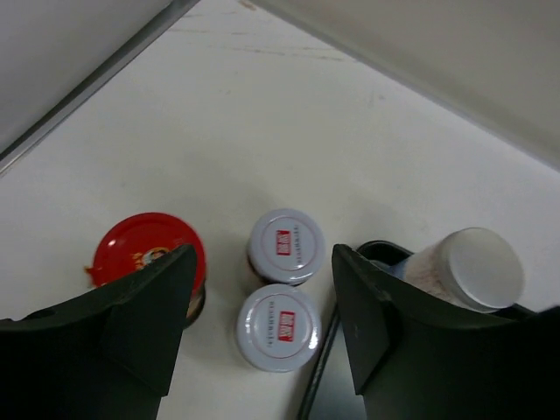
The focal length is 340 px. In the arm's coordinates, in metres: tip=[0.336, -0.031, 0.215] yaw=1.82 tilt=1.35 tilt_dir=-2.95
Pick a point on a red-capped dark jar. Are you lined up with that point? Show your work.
Red-capped dark jar: pixel (144, 236)
Spot straight below the gripper: (219, 323)
Error right in the picture ~ -0.060 m
Error up in the picture ~ 0.029 m
Picture right, in the arm's axes = (cos(yaw), sin(yaw)) = (cos(1.82), sin(1.82)) = (-0.247, 0.969)
Picture up, in the arm's axes = (-sin(yaw), cos(yaw)) = (-0.969, -0.247)
Move = error right * picture right + error up * picture up = -0.060 * (-0.247, 0.969) + 0.029 * (-0.969, -0.247) = (-0.013, -0.065) m
Target = tip + move = (0.336, -0.031) + (-0.013, -0.065) = (0.323, -0.096) m
Distance to move = sqrt((-0.013)**2 + (-0.065)**2) = 0.066 m
Lined up (within 0.02 m)? 0.066 >= 0.02, so no
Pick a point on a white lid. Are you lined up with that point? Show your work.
White lid: pixel (278, 323)
Spot straight below the gripper: (219, 323)
Error right in the picture ~ 0.034 m
Error up in the picture ~ -0.014 m
Picture right, in the arm's axes = (cos(yaw), sin(yaw)) = (cos(1.82), sin(1.82)) = (-0.247, 0.969)
Picture up, in the arm's axes = (-sin(yaw), cos(yaw)) = (-0.969, -0.247)
Move = error right * picture right + error up * picture up = 0.034 * (-0.247, 0.969) + (-0.014) * (-0.969, -0.247) = (0.005, 0.036) m
Target = tip + move = (0.336, -0.031) + (0.005, 0.036) = (0.341, 0.005) m
Distance to move = sqrt(0.005**2 + 0.036**2) = 0.036 m
Lined up (within 0.02 m)? 0.036 >= 0.02, so no
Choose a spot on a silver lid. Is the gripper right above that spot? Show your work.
Silver lid: pixel (481, 270)
Spot straight below the gripper: (219, 323)
Error right in the picture ~ 0.161 m
Error up in the picture ~ 0.016 m
Picture right, in the arm's axes = (cos(yaw), sin(yaw)) = (cos(1.82), sin(1.82)) = (-0.247, 0.969)
Picture up, in the arm's axes = (-sin(yaw), cos(yaw)) = (-0.969, -0.247)
Move = error right * picture right + error up * picture up = 0.161 * (-0.247, 0.969) + 0.016 * (-0.969, -0.247) = (-0.055, 0.152) m
Target = tip + move = (0.336, -0.031) + (-0.055, 0.152) = (0.281, 0.121) m
Distance to move = sqrt((-0.055)**2 + 0.152**2) = 0.162 m
Lined up (within 0.02 m)? 0.162 >= 0.02, so no
